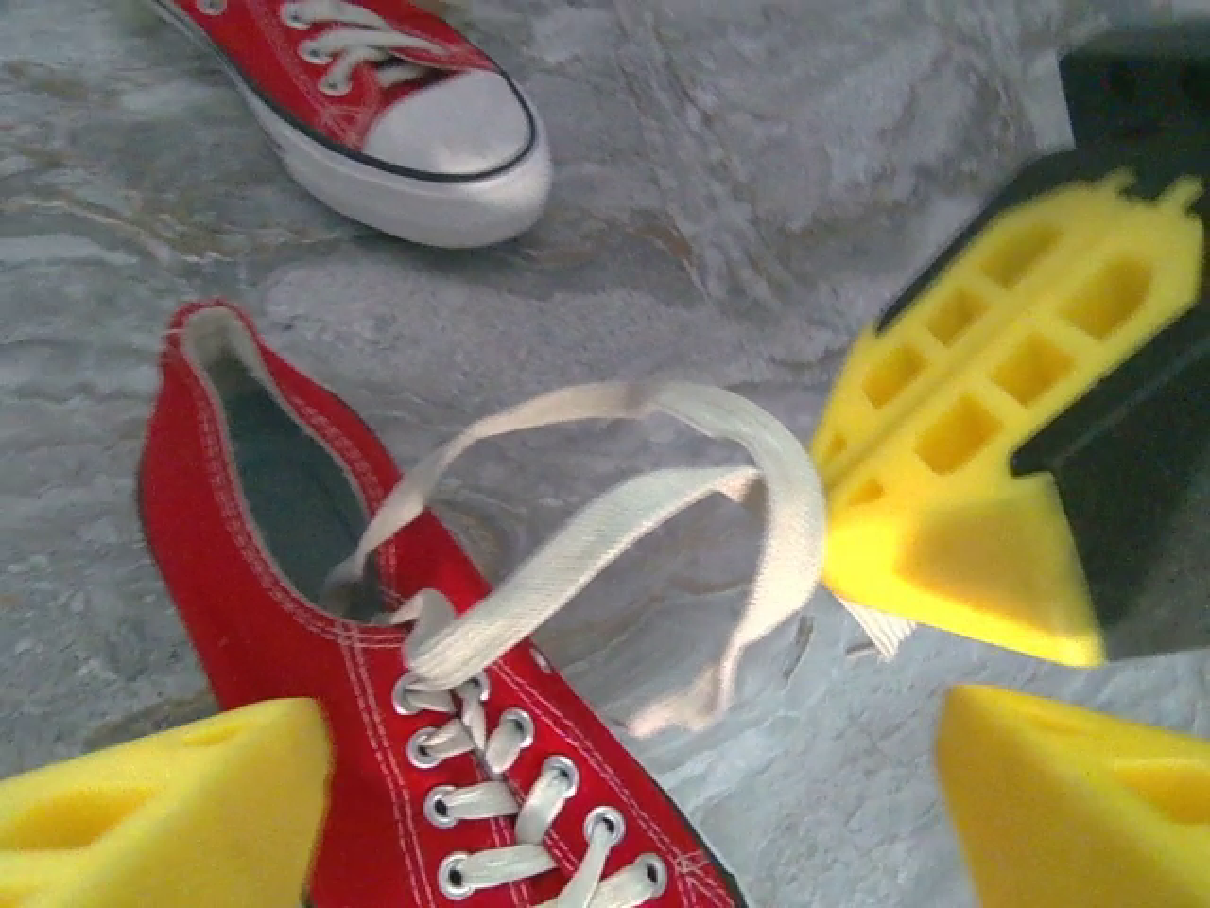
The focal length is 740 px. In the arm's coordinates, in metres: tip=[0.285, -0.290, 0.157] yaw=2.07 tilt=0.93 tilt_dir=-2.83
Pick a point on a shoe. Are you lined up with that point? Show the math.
Shoe: at (484, 789)
Where the gripper would land, going straight down: (527, 778)
Error right in the image ≈ -0.009 m
Error up in the image ≈ -0.003 m
Image right, in the arm's axes = (cos(yaw), sin(yaw)) = (cos(2.07), sin(2.07)) = (-0.479, 0.878)
Image up, in the arm's axes = (-sin(yaw), cos(yaw)) = (-0.878, -0.479)
Move = error right × image right + error up × image up = -0.009 × (-0.479, 0.878) + (-0.003) × (-0.878, -0.479) = (0.007, -0.006) m
Goal = tip + move = (0.285, -0.290) + (0.007, -0.006) = (0.292, -0.296) m
Length of the move = √(0.007² + (-0.006)²) = 0.009 m
Lined up (within 0.02 m)? 0.009 < 0.02, so yes
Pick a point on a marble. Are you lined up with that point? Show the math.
Marble: at (766, 159)
Where the gripper would land, going straight down: (527, 778)
Error right in the image ≈ 0.102 m
Error up in the image ≈ 0.270 m
Image right, in the arm's axes = (cos(yaw), sin(yaw)) = (cos(2.07), sin(2.07)) = (-0.479, 0.878)
Image up, in the arm's axes = (-sin(yaw), cos(yaw)) = (-0.878, -0.479)
Move = error right × image right + error up × image up = 0.102 × (-0.479, 0.878) + 0.270 × (-0.878, -0.479) = (-0.286, -0.040) m
Goal = tip + move = (0.285, -0.290) + (-0.286, -0.040) = (-0.001, -0.330) m
Length of the move = √((-0.286)² + (-0.040)²) = 0.289 m
Lined up (within 0.02 m)? 0.289 ≥ 0.02, so no
